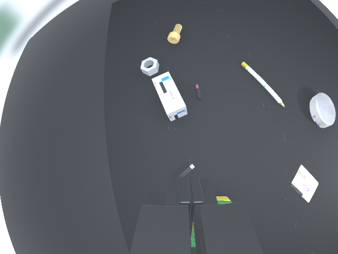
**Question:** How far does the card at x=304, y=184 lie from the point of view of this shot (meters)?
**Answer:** About 0.21m

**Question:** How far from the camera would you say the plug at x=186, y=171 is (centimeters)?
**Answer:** About 26cm

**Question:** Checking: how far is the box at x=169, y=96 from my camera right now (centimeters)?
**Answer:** About 26cm

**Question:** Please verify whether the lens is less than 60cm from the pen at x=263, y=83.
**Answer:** Yes

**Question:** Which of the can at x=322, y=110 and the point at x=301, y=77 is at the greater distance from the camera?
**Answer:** The point at x=301, y=77

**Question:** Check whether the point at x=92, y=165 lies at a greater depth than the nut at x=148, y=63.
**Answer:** Yes

